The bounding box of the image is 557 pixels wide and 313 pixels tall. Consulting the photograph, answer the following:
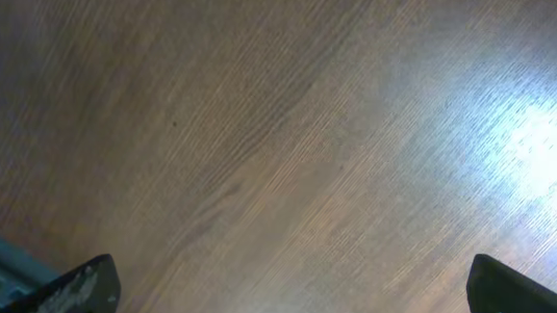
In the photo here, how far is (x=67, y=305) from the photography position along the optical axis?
3.01 inches

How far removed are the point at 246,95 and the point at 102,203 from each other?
179mm

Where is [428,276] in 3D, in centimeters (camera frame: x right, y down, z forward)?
(15.3, 12.2, 33.8)

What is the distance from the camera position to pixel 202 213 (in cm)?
33.4

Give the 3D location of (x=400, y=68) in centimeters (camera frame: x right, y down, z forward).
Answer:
(10.5, -7.6, 28.3)

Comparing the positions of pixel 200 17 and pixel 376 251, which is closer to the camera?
pixel 200 17

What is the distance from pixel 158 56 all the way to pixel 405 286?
325 millimetres

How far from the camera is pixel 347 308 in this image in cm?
35.4

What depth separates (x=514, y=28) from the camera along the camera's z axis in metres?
0.27

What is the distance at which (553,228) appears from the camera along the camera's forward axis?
12.35 inches

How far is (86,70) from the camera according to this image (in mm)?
302

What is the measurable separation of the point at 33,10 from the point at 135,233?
0.22m

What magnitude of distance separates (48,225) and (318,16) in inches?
12.99

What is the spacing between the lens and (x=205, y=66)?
0.963 ft

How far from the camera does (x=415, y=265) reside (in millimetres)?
335

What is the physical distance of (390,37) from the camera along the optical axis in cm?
27.6

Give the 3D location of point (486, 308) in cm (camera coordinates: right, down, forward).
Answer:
(5.3, 3.9, 8.4)

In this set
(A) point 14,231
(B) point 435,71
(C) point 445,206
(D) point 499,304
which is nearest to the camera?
(D) point 499,304

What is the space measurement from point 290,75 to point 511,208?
0.24 m

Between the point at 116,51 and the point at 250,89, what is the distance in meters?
0.12

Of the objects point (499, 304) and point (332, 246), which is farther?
point (332, 246)

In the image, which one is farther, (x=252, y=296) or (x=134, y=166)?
(x=252, y=296)

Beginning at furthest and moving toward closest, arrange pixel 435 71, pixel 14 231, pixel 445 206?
1. pixel 14 231
2. pixel 445 206
3. pixel 435 71
